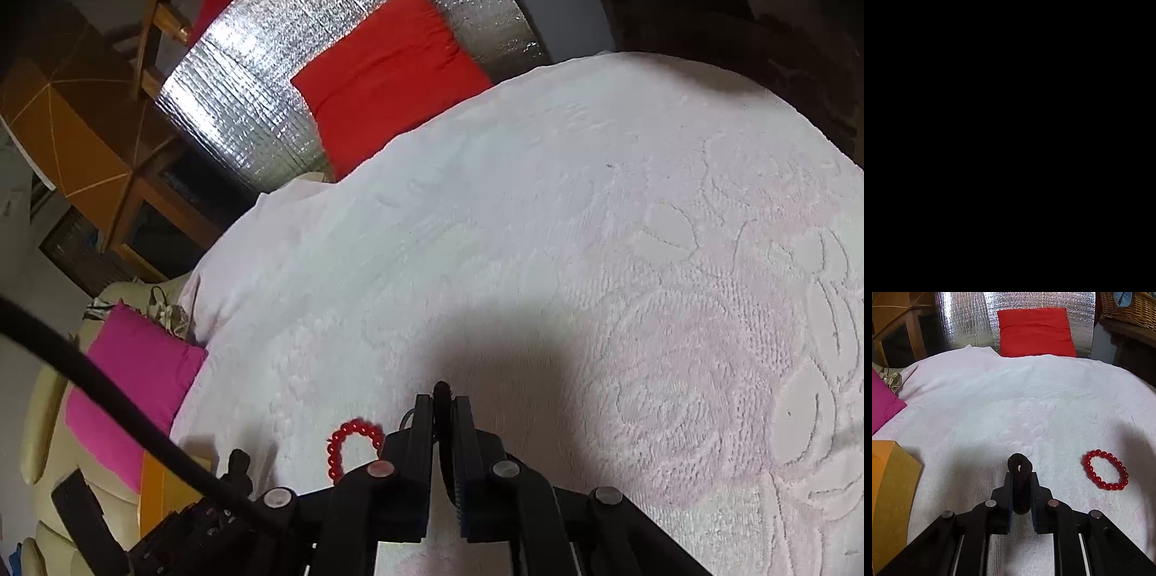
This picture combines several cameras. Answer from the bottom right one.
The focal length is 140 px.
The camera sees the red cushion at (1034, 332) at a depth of 58.8 cm.
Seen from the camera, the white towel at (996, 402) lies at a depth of 27.7 cm.
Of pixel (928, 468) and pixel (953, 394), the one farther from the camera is pixel (953, 394).
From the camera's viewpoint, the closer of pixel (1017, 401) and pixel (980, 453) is pixel (980, 453).
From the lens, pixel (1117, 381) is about 34.2 cm away.
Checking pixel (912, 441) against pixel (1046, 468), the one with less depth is pixel (1046, 468).
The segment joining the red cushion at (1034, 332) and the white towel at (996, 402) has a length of 58.0 cm.
